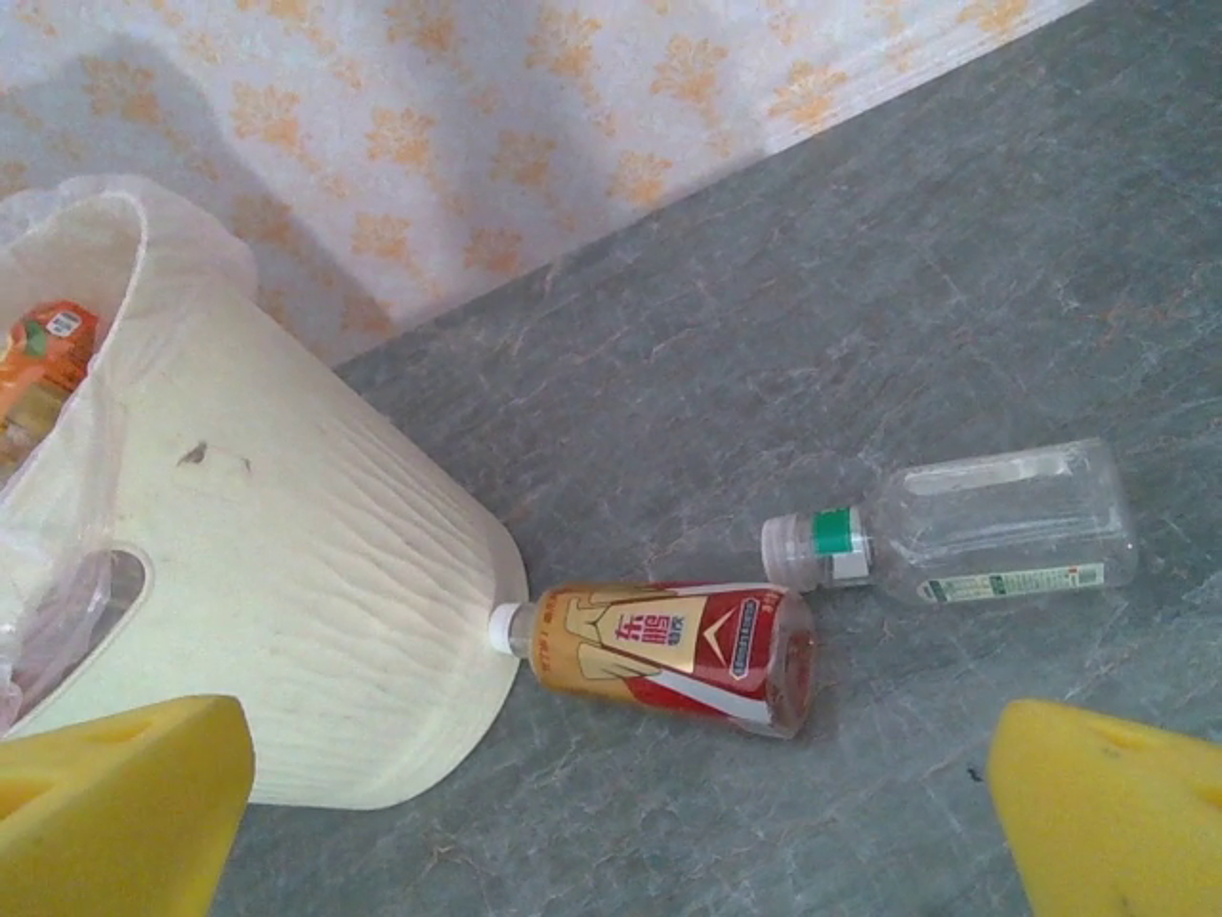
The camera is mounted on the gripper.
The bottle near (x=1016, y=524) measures 6.4 centimeters across.
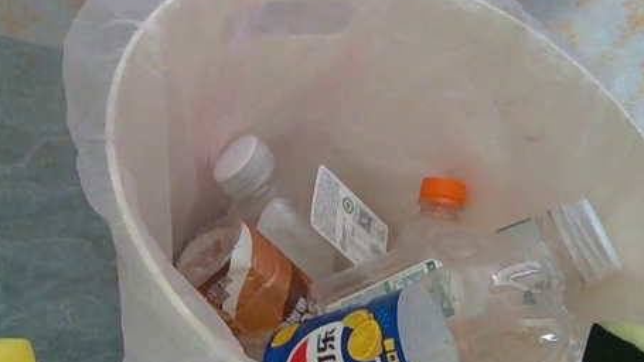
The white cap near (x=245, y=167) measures 3.9 centimeters across.
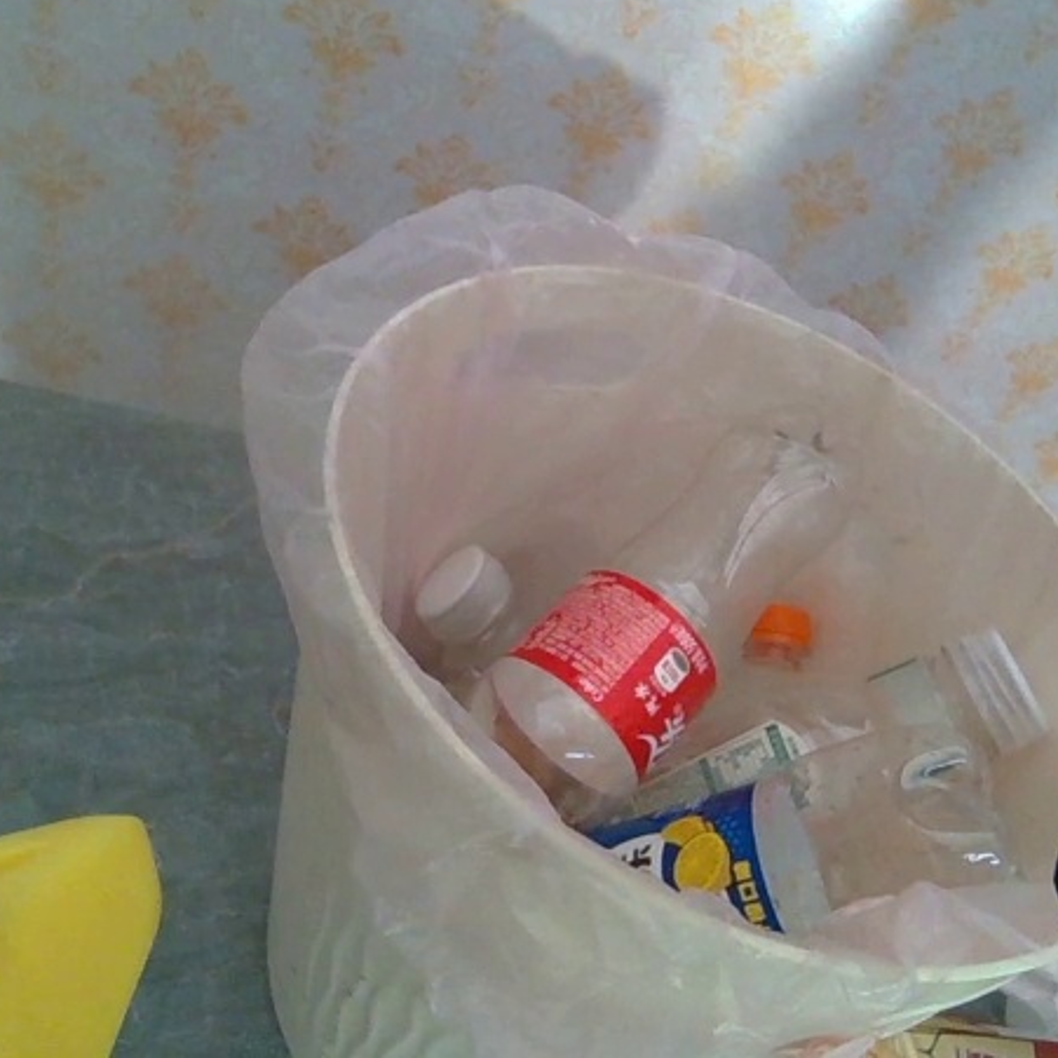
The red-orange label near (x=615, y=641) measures 5.7 centimeters across.
